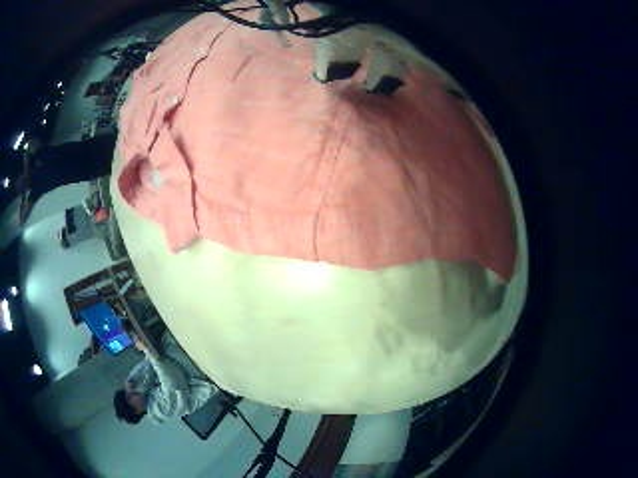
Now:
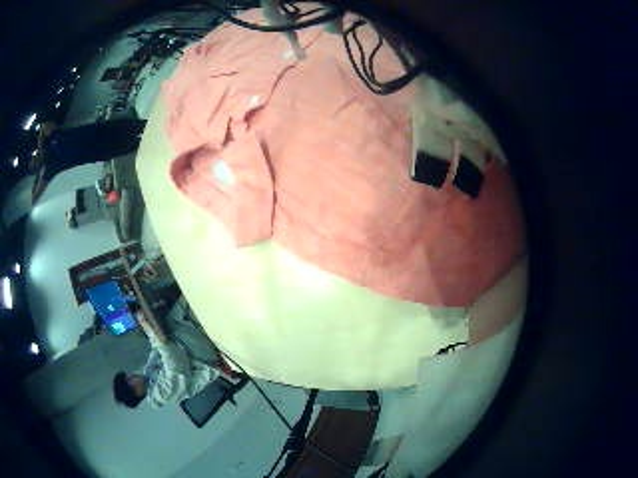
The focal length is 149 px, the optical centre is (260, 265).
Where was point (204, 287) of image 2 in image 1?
[172, 314]
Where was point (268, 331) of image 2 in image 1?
[227, 358]
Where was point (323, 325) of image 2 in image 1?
[268, 359]
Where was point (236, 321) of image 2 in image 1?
[202, 346]
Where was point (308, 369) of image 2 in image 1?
[271, 393]
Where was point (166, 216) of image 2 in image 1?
[134, 246]
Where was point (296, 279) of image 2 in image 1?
[231, 316]
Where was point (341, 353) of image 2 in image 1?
[294, 384]
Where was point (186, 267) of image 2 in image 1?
[156, 295]
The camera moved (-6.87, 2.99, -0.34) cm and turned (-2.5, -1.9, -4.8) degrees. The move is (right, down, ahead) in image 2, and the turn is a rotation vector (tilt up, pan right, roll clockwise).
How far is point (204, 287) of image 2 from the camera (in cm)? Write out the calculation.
Match in image 1: (172, 314)
Lens distortion: too large to triangulate
Depth ≈ 28.9 cm
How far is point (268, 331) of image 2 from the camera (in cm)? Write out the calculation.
Match in image 1: (227, 358)
Lens distortion: too large to triangulate
Depth ≈ 22.1 cm
